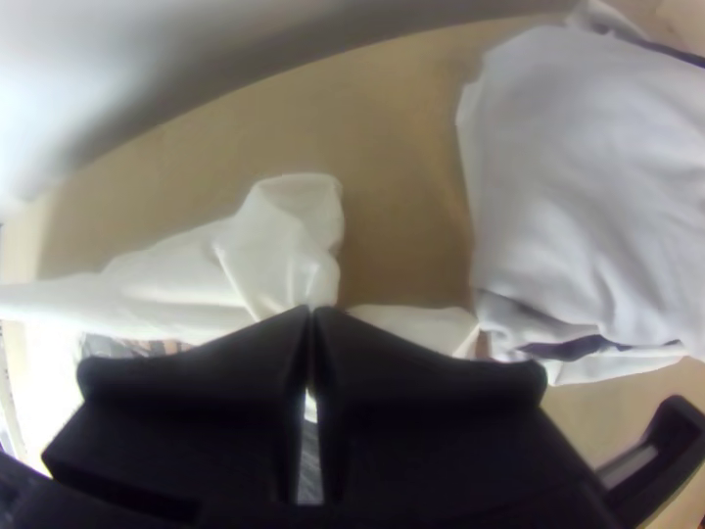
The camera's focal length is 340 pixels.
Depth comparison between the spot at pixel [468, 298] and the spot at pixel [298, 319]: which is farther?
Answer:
spot at pixel [468, 298]
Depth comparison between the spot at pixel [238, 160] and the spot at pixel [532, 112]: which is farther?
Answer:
spot at pixel [238, 160]
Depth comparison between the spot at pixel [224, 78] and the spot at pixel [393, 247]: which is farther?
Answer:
spot at pixel [224, 78]
